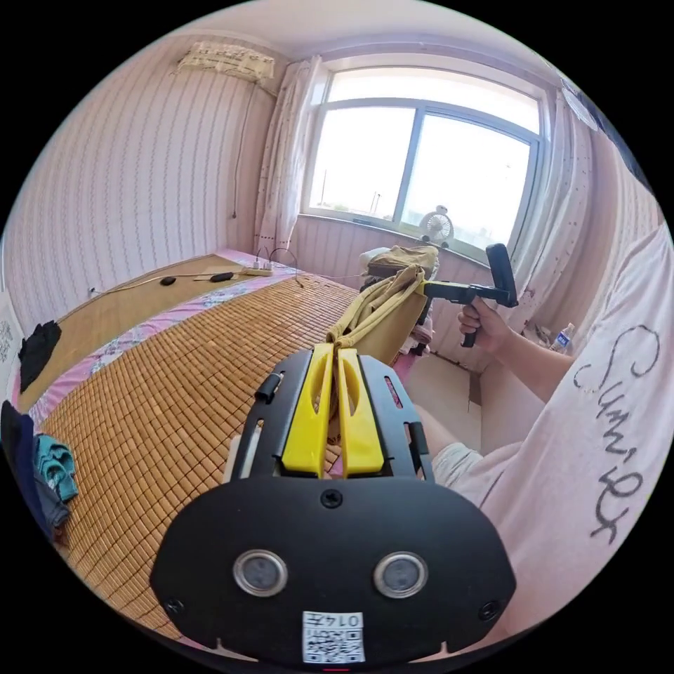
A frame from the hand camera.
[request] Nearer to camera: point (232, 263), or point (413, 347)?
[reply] point (413, 347)
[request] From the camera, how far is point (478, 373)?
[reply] 7.0 ft
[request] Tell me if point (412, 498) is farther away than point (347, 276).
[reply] no
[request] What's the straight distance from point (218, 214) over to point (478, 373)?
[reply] 12.9 ft
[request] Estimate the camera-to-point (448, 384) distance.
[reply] 6.4 ft
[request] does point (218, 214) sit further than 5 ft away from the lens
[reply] yes
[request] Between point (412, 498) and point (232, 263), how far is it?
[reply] 7.6 ft
